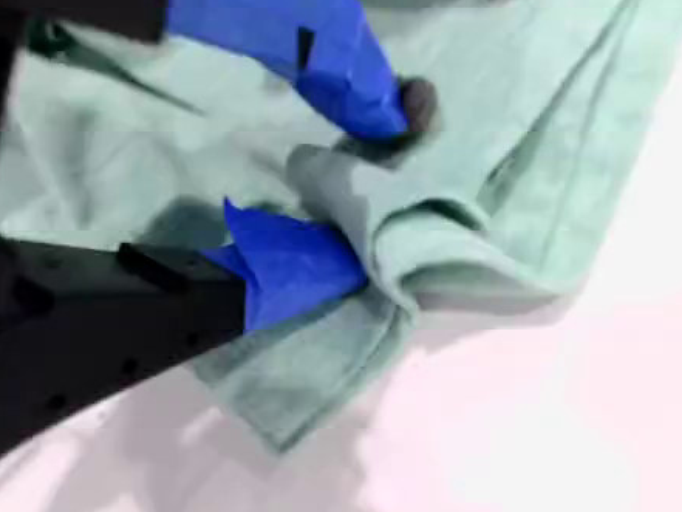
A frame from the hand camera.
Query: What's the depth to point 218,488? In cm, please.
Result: 15.7 cm.
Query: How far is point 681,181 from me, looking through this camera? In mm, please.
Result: Looks like 126 mm.
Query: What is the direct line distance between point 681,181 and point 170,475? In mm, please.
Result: I get 135 mm.
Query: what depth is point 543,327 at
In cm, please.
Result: Approximately 13.1 cm.
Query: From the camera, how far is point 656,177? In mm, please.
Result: Maybe 128 mm.
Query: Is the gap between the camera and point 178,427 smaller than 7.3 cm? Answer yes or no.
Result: No.
